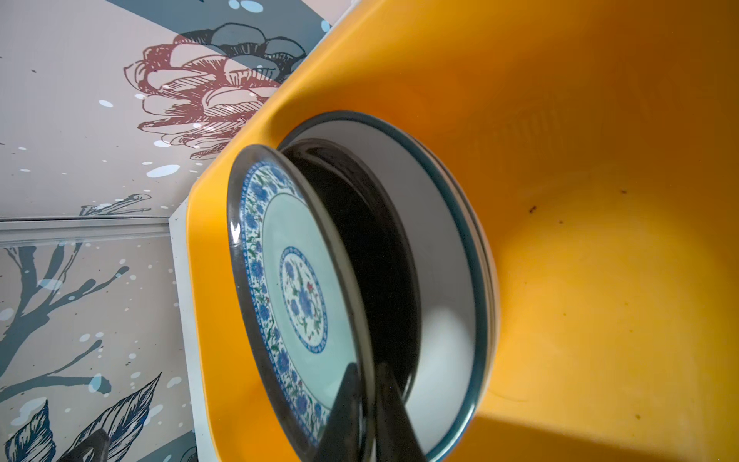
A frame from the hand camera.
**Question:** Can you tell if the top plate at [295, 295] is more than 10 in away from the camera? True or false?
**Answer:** false

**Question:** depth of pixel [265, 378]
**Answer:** 7.0 in

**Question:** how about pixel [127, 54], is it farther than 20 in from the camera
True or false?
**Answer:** false

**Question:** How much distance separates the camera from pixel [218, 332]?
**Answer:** 10.5 in

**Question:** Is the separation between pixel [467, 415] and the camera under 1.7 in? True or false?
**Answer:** false

